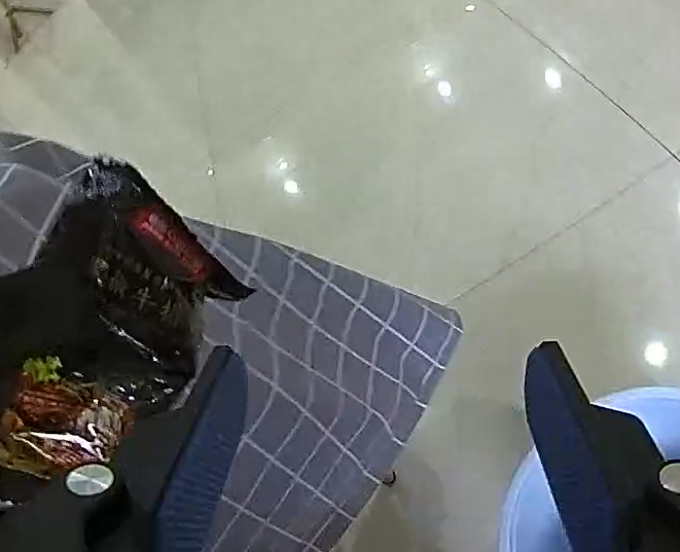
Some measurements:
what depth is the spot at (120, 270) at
15.1cm.
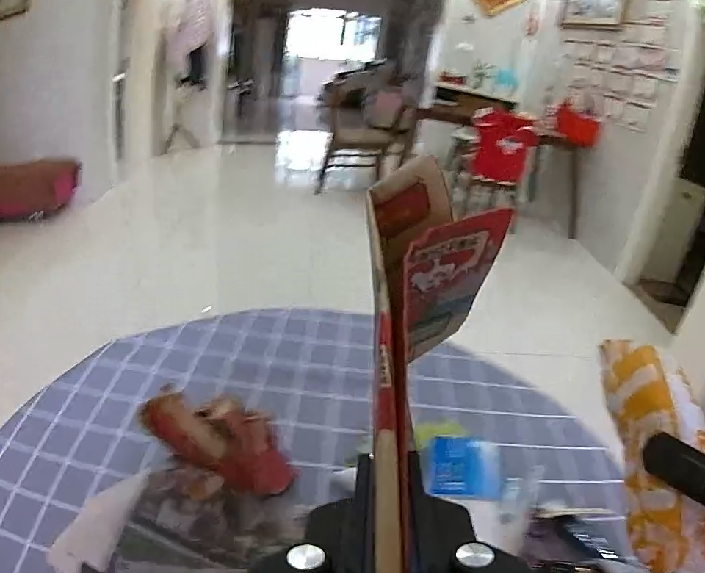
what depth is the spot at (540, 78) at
357.8cm.
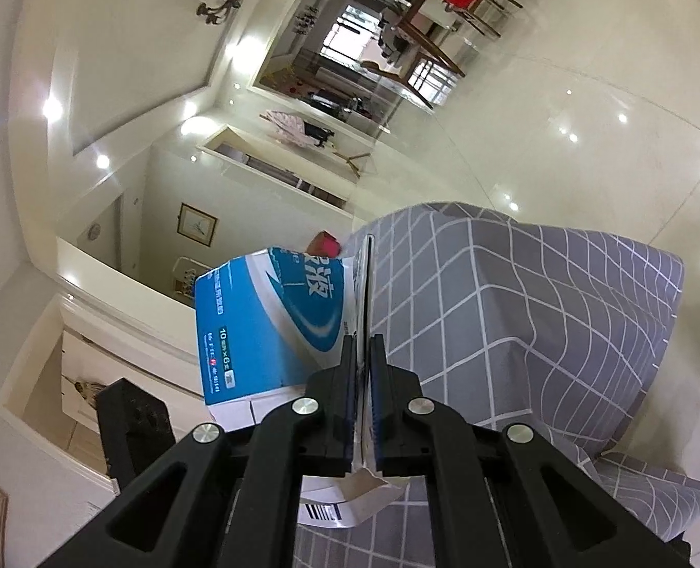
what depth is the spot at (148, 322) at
165.2cm.
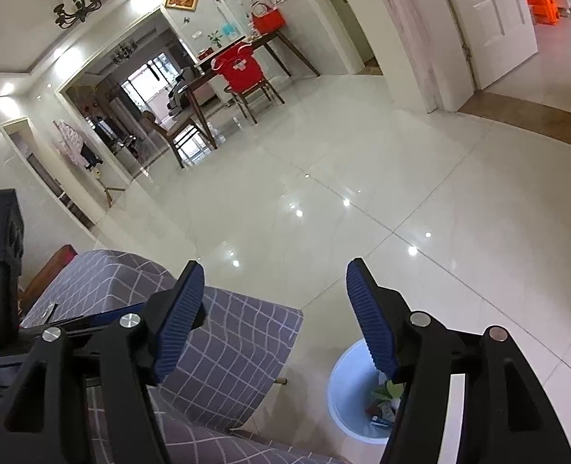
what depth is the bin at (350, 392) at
61.2cm.
